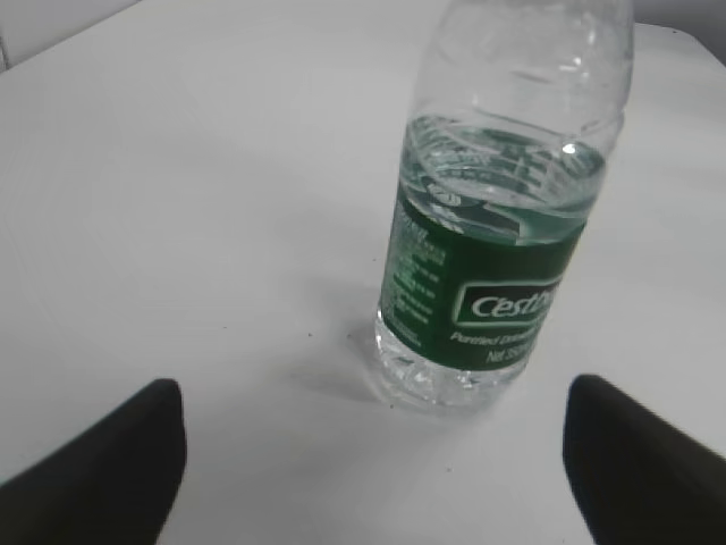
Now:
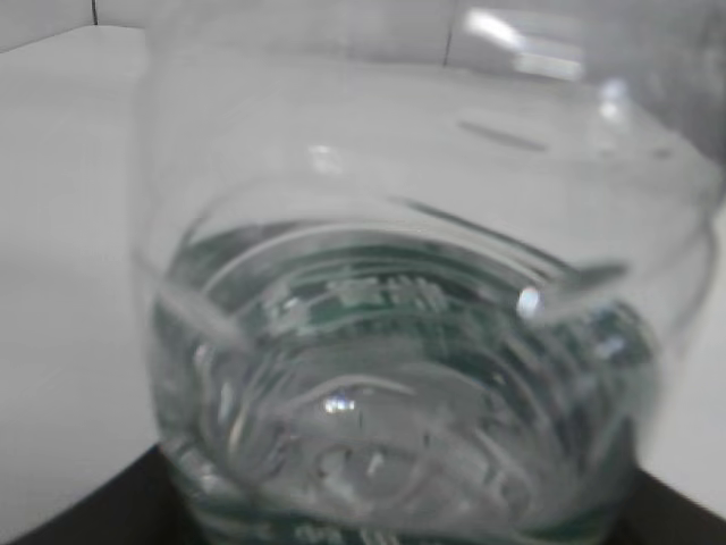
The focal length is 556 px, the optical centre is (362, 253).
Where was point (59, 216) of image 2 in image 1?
[257, 131]
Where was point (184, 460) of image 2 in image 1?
on the gripper
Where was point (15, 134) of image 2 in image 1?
[204, 70]
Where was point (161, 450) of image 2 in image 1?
on the gripper
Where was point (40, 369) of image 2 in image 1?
[280, 220]
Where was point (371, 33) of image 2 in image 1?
out of view
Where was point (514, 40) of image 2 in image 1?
out of view
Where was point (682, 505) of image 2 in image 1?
on the gripper
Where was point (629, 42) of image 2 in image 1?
out of view
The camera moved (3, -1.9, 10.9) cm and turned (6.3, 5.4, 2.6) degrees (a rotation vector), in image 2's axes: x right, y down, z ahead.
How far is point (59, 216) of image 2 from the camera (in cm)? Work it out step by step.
In image 1: (257, 131)
Lens distortion: small
With the camera's turn undone = (257, 131) rotated by (-6.3, -5.4, -2.6) degrees = (200, 198)
Disparity in x = 200 - 59 = 141 px
Pixels from centre = 200 - 362 = -162 px
Depth = (focal length × move right - pixels from centre × move ahead) / disparity = (556 × 3 - (-162) × 10.9) / 141 = (1668 - (-1765.8)) / 141 = 3433.8 / 141 = 24.4 cm
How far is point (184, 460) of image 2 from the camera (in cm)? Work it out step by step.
In image 1: it moves with the camera, so can't triangulate
Estimated depth ≈ 8.6 cm
